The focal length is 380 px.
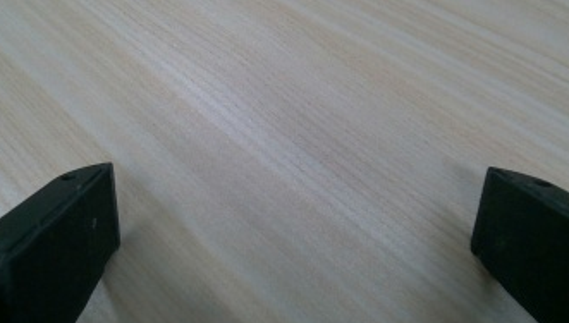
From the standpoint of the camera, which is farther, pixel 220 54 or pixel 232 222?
pixel 220 54

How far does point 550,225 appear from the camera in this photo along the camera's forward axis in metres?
0.07

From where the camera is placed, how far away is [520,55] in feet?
0.43

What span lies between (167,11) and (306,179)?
0.08 metres

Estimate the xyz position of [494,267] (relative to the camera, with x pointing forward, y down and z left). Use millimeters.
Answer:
(85, 23, -45)

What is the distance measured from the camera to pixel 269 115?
0.377 ft

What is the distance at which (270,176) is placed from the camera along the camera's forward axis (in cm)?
10.6

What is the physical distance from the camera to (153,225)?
98 mm

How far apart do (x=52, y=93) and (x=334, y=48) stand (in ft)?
0.31

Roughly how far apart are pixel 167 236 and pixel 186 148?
26 mm

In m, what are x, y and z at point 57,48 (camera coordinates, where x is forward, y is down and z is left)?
(0.121, -0.039, 0.078)

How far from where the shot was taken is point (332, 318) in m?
0.09

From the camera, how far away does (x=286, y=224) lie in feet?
0.33

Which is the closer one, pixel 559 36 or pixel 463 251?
pixel 463 251

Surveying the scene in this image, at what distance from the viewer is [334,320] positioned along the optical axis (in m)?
0.09

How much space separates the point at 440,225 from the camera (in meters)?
0.10

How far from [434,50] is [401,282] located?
0.259ft

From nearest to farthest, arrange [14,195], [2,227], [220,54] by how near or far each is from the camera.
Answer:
[2,227]
[14,195]
[220,54]

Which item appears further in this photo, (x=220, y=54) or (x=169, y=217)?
(x=220, y=54)

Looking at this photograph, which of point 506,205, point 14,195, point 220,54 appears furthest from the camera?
point 220,54

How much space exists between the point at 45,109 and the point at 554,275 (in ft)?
0.44

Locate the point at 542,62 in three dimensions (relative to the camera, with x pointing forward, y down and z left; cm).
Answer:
(13.0, -3.3, -8.6)
